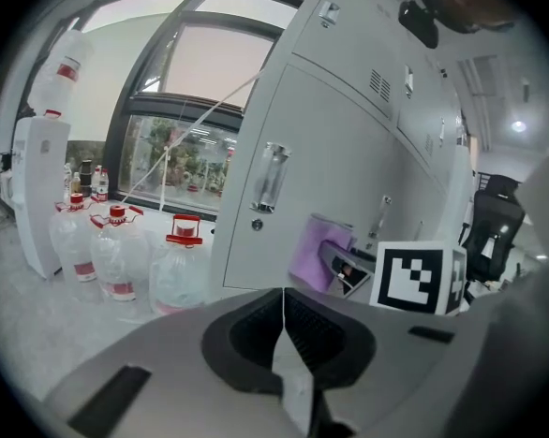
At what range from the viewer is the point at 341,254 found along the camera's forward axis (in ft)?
0.58

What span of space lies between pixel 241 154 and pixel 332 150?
15.6cm

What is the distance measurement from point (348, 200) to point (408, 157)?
250 millimetres

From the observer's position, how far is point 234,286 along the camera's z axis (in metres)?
0.26

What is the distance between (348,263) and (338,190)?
0.479 feet

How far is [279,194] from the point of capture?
228 millimetres

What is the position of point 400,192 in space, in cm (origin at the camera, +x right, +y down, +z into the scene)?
(33.4, -7.1, 29.5)

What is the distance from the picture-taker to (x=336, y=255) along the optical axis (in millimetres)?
184

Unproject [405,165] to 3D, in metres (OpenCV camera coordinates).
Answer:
(0.342, -0.142, 0.274)

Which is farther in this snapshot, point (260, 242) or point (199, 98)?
point (199, 98)

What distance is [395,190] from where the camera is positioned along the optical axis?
11.35 inches

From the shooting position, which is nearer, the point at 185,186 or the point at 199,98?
the point at 199,98

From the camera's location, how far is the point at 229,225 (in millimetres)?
224

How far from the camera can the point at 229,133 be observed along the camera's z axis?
830mm

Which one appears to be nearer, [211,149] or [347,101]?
[347,101]

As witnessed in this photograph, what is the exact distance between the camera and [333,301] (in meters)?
0.08

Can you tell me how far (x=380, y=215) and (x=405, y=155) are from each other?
0.18m
